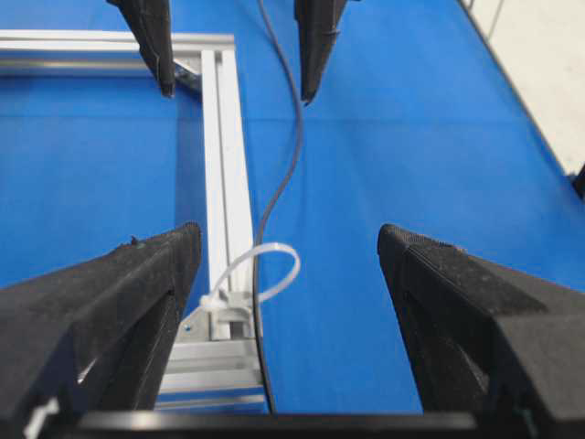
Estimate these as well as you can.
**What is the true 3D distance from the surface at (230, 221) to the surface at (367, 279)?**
10.0 cm

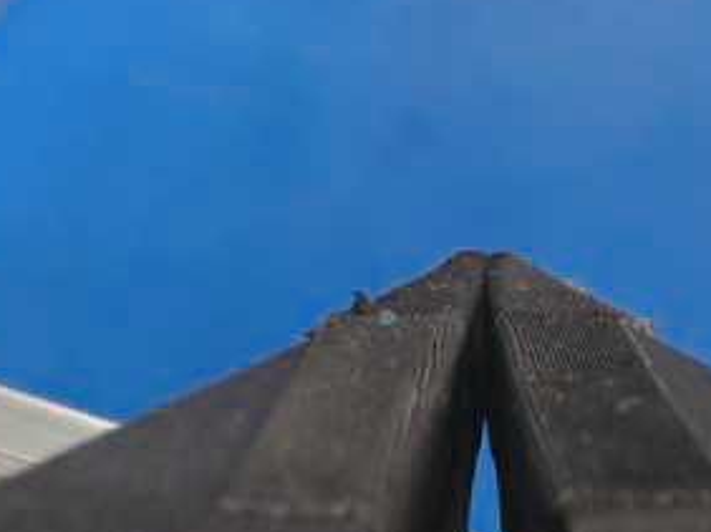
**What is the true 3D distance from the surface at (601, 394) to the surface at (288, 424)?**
2.0 cm

